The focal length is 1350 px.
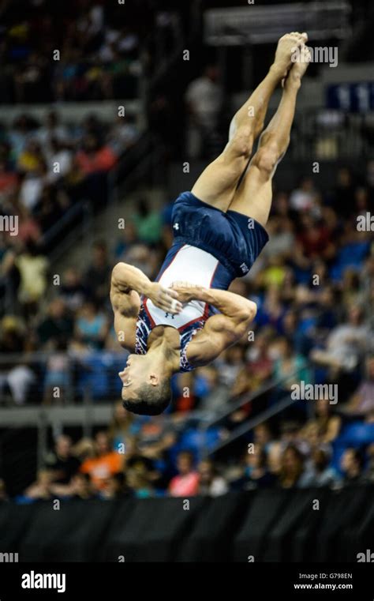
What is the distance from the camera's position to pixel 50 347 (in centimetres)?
1844

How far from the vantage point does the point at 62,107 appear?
899 inches

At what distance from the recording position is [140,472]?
15430 millimetres

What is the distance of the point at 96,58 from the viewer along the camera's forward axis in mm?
23297

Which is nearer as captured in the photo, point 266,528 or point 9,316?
point 266,528

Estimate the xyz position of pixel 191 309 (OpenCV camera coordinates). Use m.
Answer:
(0.03, 0.07, 10.70)

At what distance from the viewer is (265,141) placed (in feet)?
37.5

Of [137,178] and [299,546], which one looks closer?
[299,546]

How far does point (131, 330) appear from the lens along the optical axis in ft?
35.6

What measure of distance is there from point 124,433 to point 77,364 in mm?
1639

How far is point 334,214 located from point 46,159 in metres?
5.52

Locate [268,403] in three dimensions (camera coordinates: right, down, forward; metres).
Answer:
(0.99, 1.25, 16.44)

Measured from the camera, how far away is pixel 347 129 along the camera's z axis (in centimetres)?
2047

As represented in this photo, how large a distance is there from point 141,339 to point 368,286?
671 cm

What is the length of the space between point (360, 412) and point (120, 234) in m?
6.05

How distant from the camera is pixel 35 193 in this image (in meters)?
21.4

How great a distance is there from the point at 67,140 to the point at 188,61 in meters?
2.39

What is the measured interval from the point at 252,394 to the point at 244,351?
909 mm

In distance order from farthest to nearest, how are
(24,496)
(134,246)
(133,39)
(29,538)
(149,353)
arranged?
(133,39)
(134,246)
(24,496)
(29,538)
(149,353)

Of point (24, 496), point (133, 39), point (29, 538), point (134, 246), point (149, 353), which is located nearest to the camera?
point (149, 353)

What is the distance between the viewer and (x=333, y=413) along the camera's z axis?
1551 centimetres

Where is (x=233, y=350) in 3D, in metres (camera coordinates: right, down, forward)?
(0.59, 0.62, 16.97)

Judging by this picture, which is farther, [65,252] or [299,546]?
[65,252]
